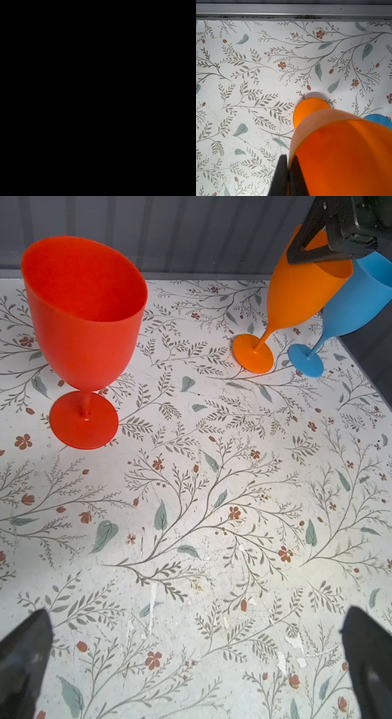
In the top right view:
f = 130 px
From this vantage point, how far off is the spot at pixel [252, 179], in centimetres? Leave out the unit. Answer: 25.9
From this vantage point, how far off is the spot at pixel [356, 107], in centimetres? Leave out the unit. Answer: 25.4
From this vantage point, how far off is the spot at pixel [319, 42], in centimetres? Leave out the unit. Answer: 25.0
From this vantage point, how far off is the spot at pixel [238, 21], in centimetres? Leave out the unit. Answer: 24.6
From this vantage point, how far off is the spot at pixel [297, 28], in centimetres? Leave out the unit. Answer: 24.9
